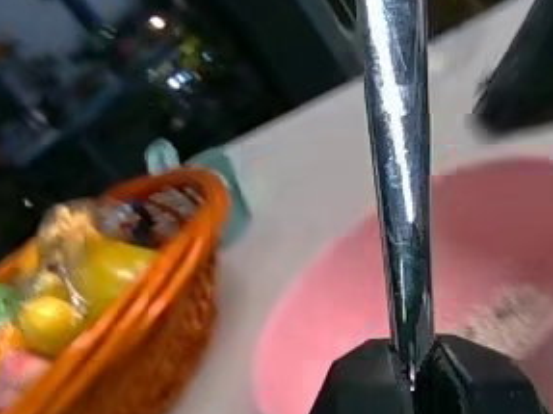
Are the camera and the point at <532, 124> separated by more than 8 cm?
yes
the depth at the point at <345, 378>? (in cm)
8.1 cm
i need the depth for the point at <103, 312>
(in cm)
36.7 cm
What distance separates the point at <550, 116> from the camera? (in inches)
4.6 in
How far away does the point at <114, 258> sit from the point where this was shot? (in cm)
38.6 cm
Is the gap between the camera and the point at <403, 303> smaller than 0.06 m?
no
